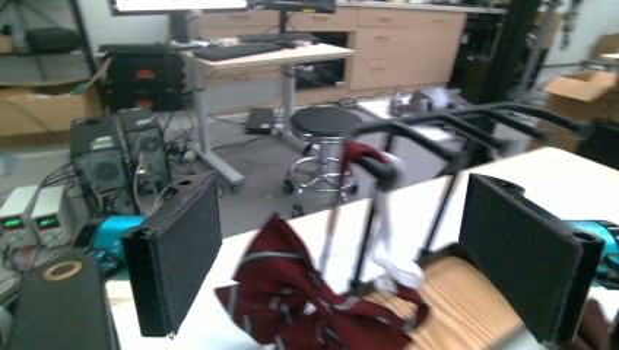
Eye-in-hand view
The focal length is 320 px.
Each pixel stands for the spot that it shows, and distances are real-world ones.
point-to-point distance the point at (91, 171)–the point at (189, 143) ... 2.6 feet.
depth reading for the point at (190, 328) ... 0.9 feet.
depth reading for the point at (408, 164) ... 6.6 feet.
the point at (91, 171) camera distance ... 3.8 feet.
